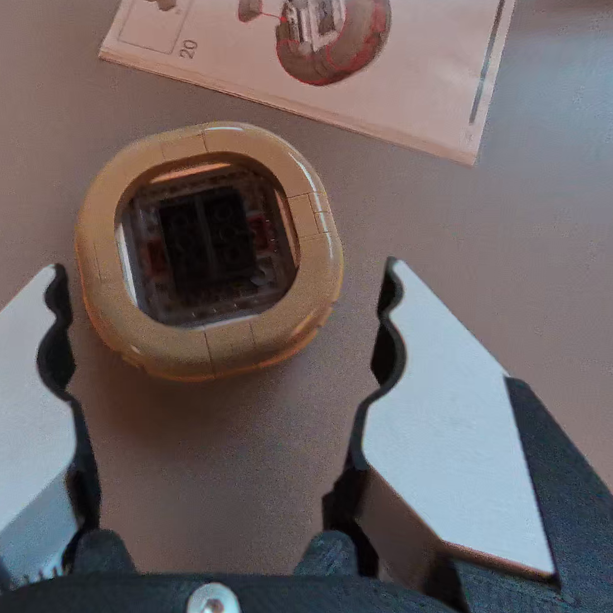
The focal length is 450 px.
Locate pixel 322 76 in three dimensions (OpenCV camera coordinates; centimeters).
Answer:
(0.4, -10.6, 20.8)

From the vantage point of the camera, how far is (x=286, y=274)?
160 mm

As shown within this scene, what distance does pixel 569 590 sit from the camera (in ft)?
0.206

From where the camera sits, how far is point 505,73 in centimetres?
22.3

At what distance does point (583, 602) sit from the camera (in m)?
0.062

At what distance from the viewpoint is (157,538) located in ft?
0.532

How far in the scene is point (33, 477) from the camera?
0.063m

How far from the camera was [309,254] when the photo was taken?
0.495 ft

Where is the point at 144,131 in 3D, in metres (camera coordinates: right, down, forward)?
(-0.075, -0.079, 0.189)

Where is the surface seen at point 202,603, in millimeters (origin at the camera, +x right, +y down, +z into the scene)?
(-13, 34, 51)

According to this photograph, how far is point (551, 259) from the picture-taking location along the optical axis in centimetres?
21.0

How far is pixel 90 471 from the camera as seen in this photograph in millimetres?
71
